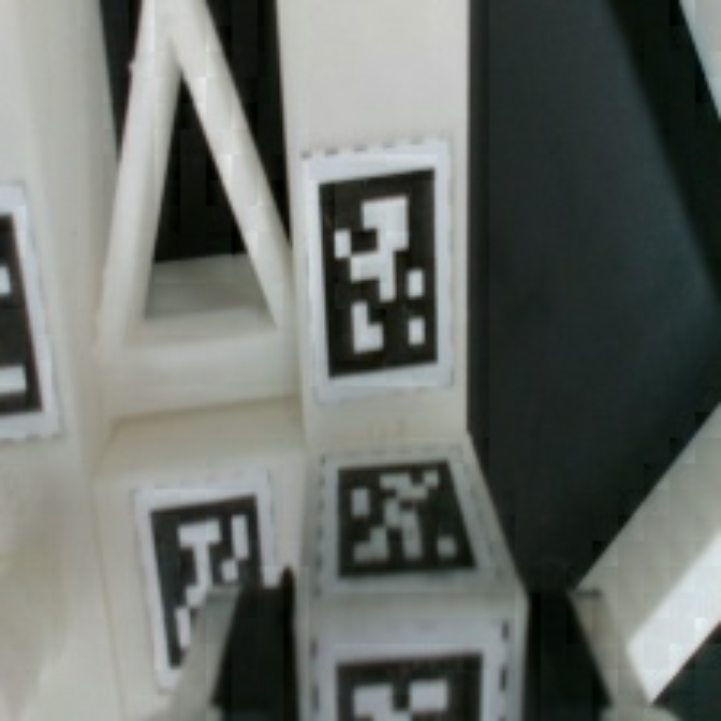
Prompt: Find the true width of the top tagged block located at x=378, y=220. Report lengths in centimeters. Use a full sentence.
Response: A gripper closing on the top tagged block located at x=378, y=220 needs an opening of about 2.5 cm.

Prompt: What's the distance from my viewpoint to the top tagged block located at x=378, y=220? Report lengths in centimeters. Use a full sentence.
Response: In this image, the depth of the top tagged block located at x=378, y=220 is roughly 9.0 cm.

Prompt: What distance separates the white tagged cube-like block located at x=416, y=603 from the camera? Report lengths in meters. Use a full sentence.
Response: Along the camera's viewing axis, the white tagged cube-like block located at x=416, y=603 is 0.070 m out.

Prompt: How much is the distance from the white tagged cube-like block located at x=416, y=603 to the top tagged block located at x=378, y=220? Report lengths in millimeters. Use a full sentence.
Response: The real-world distance between the white tagged cube-like block located at x=416, y=603 and the top tagged block located at x=378, y=220 is approximately 39 mm.

